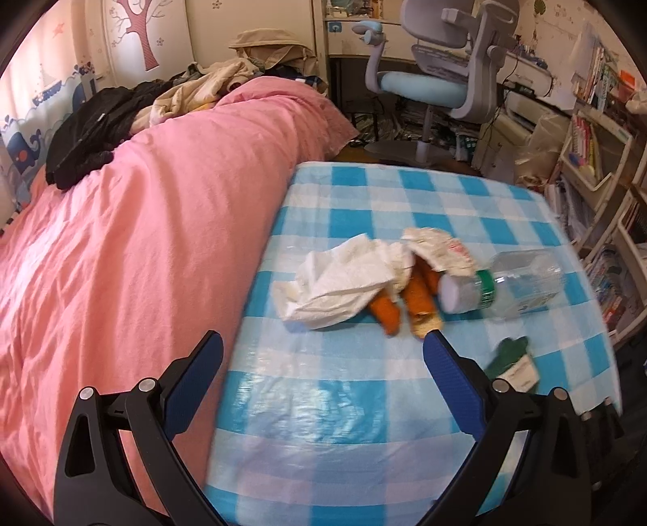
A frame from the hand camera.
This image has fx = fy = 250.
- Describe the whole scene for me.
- A gripper with two dark jaws is held over a table with a blue and white checked cover, where crumpled paper, orange-brown pieces and a clear bottle lie together. A bed with a pink cover and some piled clothes is on the left. Behind the table are a desk and a grey and blue office chair, with shelves of books and papers on the right.
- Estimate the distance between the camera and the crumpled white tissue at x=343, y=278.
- about 8.9in
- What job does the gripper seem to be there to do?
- Probably clearing rubbish off the table.
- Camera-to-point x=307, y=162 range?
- about 16.4in
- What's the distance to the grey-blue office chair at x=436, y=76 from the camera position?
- about 20.1in
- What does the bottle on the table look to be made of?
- It looks like clear plastic.
